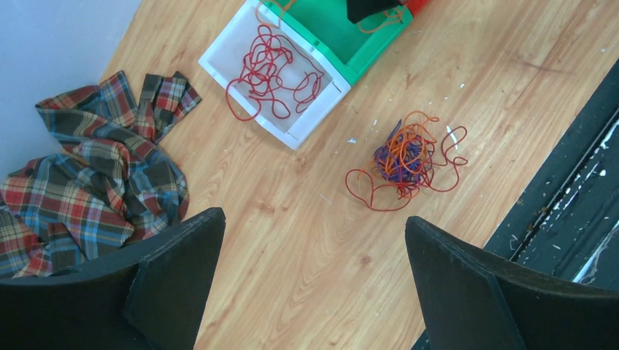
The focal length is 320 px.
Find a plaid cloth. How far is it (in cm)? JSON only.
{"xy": [95, 175], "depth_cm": 53.5}
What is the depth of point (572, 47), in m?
0.395
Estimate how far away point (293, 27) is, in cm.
40.9
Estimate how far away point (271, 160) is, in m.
0.494
